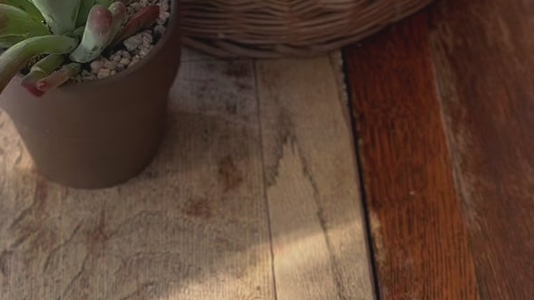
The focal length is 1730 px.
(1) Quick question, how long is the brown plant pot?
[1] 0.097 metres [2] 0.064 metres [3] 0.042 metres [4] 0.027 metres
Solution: [1]
